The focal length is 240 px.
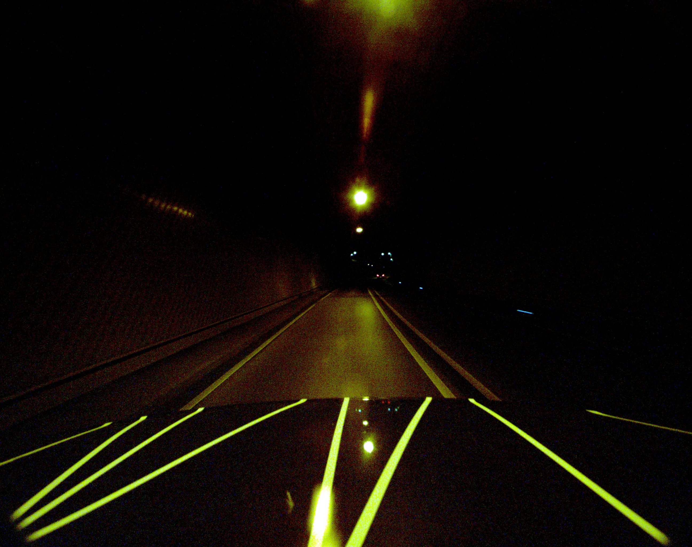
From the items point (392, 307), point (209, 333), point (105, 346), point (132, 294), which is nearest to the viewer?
point (105, 346)

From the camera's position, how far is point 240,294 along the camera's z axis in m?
7.31

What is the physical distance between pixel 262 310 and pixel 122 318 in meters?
5.36

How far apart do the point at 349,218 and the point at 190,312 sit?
999 centimetres

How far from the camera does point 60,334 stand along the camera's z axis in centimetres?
282

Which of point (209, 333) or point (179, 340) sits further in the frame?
point (209, 333)

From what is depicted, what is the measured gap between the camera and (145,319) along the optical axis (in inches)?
157

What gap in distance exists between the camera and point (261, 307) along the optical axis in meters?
8.88

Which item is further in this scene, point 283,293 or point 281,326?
point 283,293

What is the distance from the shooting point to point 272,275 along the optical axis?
10292mm

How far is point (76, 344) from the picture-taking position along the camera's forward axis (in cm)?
295

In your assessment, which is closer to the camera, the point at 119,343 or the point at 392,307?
the point at 119,343

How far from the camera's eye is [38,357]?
2616 mm

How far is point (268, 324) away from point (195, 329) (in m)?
2.75

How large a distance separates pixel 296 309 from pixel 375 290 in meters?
10.3

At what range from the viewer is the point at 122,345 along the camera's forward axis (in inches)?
141

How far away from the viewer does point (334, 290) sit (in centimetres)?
2274

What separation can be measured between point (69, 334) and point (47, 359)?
0.32m

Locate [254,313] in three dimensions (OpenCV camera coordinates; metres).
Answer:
(-3.14, 1.27, 8.21)

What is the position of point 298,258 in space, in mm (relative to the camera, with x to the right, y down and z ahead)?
(-3039, -1108, 15016)

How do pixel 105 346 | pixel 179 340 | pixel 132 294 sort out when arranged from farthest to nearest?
pixel 179 340
pixel 132 294
pixel 105 346

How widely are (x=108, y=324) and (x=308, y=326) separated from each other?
16.7ft

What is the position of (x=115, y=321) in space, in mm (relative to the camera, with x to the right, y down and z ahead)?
(-3320, 650, 3474)
